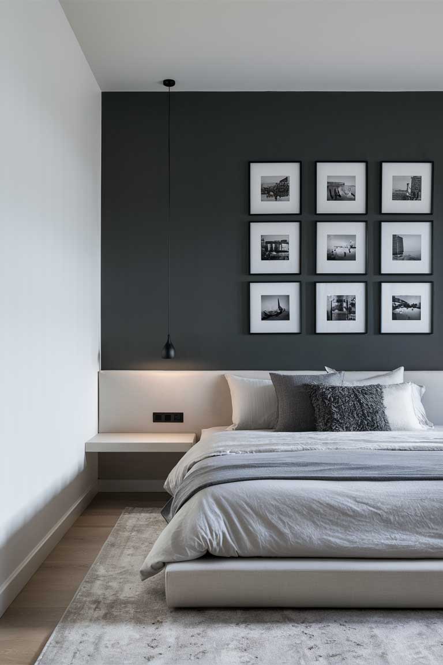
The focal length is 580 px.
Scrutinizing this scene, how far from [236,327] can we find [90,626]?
2543 mm

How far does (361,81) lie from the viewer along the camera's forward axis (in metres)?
4.25

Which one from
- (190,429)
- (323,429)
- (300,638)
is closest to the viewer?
(300,638)

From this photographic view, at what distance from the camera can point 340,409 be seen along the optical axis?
3.60 meters

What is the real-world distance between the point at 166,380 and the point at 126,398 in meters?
0.33

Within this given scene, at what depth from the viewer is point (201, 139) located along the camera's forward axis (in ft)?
14.5

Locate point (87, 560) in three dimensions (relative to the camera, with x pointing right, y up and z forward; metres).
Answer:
(-0.69, -1.17, 2.99)

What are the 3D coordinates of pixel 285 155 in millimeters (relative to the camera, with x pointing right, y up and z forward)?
(483, 1341, 4422)

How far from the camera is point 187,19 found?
3381 millimetres

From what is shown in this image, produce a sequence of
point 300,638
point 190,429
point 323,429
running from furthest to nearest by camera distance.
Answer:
1. point 190,429
2. point 323,429
3. point 300,638

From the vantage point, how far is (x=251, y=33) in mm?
3529

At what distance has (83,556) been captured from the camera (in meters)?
3.06

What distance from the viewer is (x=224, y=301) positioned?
4426 millimetres

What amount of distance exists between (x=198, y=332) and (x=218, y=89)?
1829 mm

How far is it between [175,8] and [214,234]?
1.58 meters

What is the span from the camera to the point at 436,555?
2338 mm

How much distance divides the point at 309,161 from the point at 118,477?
2793 millimetres

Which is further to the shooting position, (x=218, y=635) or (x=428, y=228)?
(x=428, y=228)

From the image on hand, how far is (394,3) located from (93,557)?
3.42 meters

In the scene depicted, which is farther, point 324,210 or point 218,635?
point 324,210

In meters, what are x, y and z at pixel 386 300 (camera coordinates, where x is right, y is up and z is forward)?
(1.25, 0.24, 4.41)

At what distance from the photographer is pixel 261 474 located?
2582mm

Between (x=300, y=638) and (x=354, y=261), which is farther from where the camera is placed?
(x=354, y=261)
